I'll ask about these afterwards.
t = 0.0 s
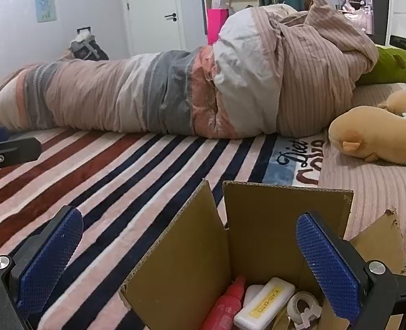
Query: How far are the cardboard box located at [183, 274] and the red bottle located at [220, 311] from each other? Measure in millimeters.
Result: 89
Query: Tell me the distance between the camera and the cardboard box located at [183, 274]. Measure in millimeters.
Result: 222
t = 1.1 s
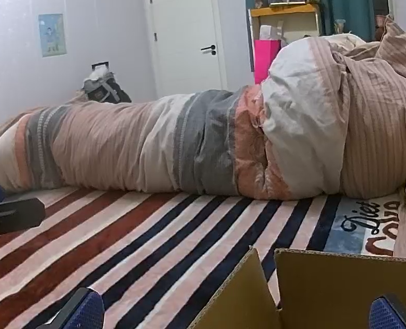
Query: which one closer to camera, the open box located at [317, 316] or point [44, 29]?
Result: open box located at [317, 316]
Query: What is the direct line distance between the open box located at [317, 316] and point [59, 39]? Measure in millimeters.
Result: 2988
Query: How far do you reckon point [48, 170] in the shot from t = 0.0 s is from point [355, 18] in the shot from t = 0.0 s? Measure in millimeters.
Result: 1666
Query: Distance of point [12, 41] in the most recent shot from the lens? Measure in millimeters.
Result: 2142
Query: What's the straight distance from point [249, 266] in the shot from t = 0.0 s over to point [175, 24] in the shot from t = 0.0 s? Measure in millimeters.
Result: 3295
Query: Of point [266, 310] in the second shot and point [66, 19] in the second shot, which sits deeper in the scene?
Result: point [66, 19] in the second shot
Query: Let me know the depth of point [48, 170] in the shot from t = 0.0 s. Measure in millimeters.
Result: 630
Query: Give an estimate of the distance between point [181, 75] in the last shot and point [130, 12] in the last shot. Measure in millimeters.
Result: 955
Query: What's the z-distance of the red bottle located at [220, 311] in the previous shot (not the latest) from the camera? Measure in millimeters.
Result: 262
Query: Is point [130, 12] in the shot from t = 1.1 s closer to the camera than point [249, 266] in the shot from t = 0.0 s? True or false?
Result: false
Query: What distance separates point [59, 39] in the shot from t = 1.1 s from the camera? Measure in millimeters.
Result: 2535
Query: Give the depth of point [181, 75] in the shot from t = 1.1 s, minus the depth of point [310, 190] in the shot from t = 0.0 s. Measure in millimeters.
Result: 3308
